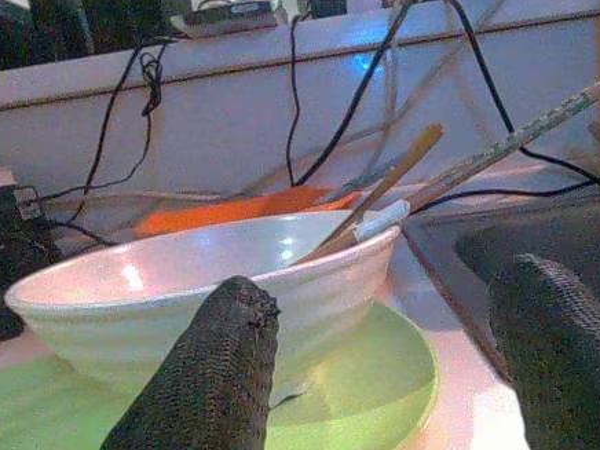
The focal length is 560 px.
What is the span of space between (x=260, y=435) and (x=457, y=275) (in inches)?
12.98

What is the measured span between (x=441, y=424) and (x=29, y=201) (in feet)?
1.841

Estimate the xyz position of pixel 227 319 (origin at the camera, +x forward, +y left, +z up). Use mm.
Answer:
(86, 11, -15)

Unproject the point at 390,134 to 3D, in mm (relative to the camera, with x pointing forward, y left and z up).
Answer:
(642, -104, 104)

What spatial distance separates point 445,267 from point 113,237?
1.335 ft

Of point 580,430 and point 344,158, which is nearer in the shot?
point 580,430

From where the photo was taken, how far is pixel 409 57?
0.623 m

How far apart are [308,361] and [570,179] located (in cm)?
52.3

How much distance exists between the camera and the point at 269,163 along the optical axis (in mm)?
641

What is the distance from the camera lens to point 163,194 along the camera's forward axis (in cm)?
65.3

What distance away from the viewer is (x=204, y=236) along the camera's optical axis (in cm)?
31.7

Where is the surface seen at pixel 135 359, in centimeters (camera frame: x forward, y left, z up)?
(17.6, 5.2, -4.3)

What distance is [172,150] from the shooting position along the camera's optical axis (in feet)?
2.156

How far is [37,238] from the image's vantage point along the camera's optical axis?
2.043ft

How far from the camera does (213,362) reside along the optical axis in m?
0.074

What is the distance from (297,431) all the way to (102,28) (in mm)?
624

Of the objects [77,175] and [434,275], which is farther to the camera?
[77,175]

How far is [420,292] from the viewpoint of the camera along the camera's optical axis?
14.68 inches

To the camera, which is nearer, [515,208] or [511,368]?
[511,368]

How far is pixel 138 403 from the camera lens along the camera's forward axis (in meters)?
0.070

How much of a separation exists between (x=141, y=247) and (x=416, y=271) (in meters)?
0.214

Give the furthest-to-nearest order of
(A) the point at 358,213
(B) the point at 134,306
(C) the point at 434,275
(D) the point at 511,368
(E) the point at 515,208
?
1. (E) the point at 515,208
2. (C) the point at 434,275
3. (A) the point at 358,213
4. (B) the point at 134,306
5. (D) the point at 511,368

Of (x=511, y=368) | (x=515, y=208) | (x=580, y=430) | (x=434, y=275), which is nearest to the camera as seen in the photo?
(x=580, y=430)
